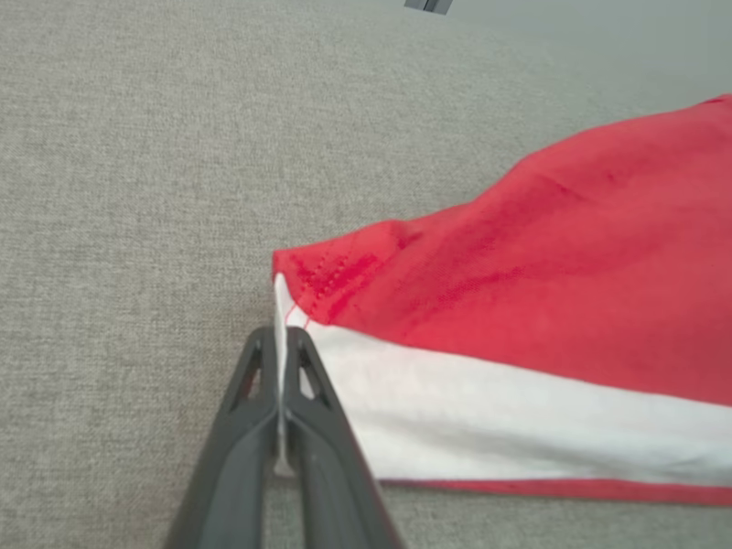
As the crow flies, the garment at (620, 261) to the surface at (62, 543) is 18.9 cm.
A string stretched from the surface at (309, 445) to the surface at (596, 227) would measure 14.8 cm.
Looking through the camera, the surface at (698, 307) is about 17.2 cm away.
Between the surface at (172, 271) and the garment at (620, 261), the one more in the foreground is the surface at (172, 271).
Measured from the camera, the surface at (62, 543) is 8.5 cm away.
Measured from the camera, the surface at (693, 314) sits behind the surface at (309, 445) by 10.0 cm.
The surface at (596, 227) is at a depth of 17.9 cm.
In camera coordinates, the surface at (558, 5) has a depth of 64.2 cm.
